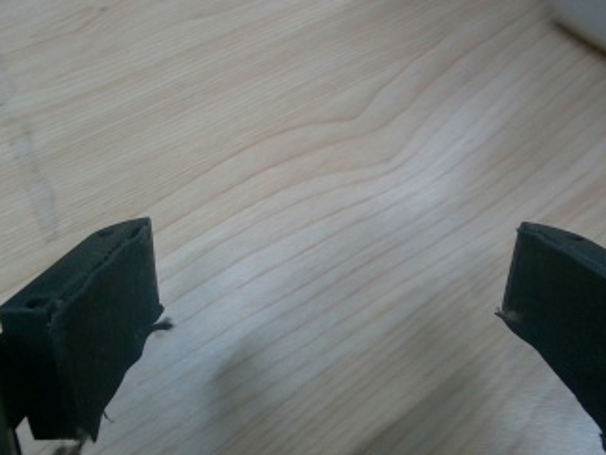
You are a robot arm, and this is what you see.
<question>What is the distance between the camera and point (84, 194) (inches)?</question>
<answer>6.1 in</answer>
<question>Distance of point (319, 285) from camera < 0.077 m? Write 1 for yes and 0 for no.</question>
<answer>0</answer>
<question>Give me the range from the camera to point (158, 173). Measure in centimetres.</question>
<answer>15.7 cm</answer>
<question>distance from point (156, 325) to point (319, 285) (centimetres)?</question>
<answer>5.2 cm</answer>
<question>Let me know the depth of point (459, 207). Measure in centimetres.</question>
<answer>13.6 cm</answer>
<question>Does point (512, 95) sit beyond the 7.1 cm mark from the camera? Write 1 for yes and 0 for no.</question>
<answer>1</answer>
